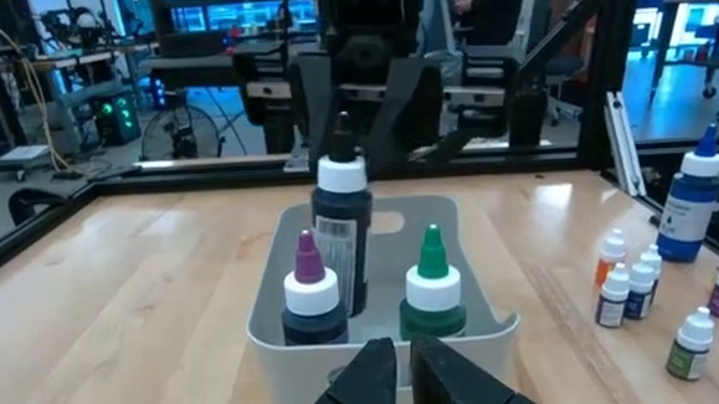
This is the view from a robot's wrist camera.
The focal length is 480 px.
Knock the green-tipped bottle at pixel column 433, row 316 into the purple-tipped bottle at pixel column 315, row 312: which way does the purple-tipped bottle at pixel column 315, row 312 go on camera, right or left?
left
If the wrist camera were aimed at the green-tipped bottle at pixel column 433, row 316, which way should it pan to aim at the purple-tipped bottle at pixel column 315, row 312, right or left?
left
